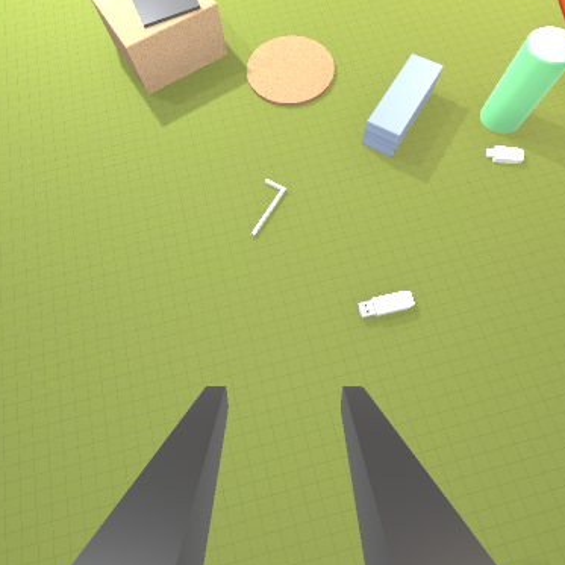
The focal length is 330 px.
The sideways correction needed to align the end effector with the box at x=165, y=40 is 11 centimetres to the left.
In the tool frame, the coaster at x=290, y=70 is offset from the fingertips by 1 centimetre to the right, 13 centimetres up and 33 centimetres forward.
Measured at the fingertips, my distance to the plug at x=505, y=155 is 32 centimetres.
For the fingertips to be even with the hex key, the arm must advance 21 centimetres.
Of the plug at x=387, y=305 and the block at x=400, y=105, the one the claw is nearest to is the plug.
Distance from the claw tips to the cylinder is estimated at 32 centimetres.
